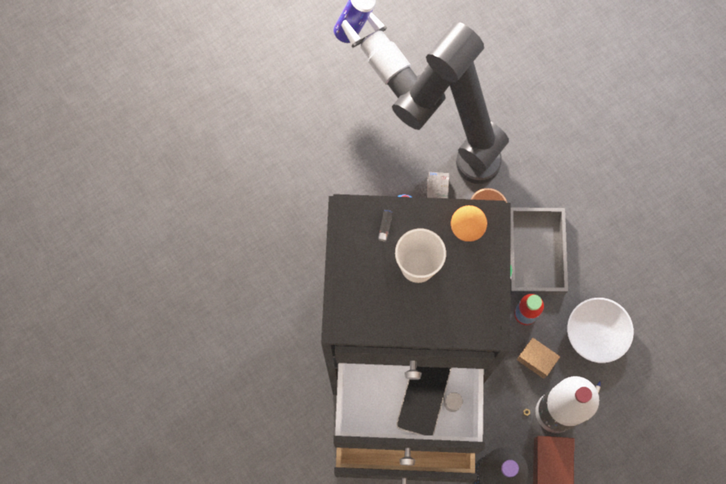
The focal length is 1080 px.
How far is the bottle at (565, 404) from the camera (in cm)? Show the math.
Actual size: about 8.4 cm
Edge pixels: (554, 387), (579, 424)
Size in the image = sqrt((579 - 554)^2 + (424 - 387)^2) = 45 px
Depth = focal length * actual size / size in the image = 1080 * 8.4 / 45 = 201.6 cm
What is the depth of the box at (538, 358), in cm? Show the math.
Actual size: about 7.0 cm
Edge pixels: (525, 349), (552, 367)
Size in the image = sqrt((552 - 525)^2 + (367 - 349)^2) = 32 px
Depth = focal length * actual size / size in the image = 1080 * 7.0 / 32 = 236.2 cm
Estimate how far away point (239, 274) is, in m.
2.410
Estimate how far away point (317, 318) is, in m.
2.384
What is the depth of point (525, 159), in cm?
247.8
